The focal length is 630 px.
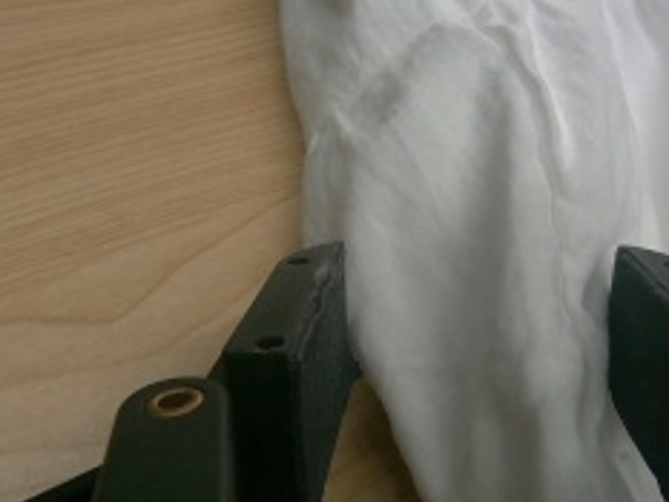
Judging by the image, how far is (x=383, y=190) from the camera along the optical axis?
0.380ft

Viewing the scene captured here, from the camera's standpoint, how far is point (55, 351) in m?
0.127

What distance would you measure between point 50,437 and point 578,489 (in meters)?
0.091

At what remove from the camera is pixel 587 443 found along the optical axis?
0.086 meters

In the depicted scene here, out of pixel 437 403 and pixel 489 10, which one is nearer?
pixel 437 403

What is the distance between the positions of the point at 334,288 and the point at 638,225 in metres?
0.073

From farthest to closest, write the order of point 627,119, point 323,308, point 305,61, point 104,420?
point 305,61 > point 627,119 > point 104,420 > point 323,308

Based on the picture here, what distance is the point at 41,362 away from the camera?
12.5 cm

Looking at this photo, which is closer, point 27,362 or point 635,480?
point 635,480

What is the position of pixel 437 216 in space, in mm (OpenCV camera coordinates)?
(19, -6, 110)

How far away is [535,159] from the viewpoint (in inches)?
4.39

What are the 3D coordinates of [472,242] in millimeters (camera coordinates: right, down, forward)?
(24, -1, 104)

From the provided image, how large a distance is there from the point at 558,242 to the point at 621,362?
23 mm

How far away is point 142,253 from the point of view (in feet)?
0.458

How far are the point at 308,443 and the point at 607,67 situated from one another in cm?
12.4

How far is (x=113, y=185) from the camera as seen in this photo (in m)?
0.149

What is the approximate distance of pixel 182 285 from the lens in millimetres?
135

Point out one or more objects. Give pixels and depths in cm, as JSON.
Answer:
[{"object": "dress", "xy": [489, 219], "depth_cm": 10.4}]
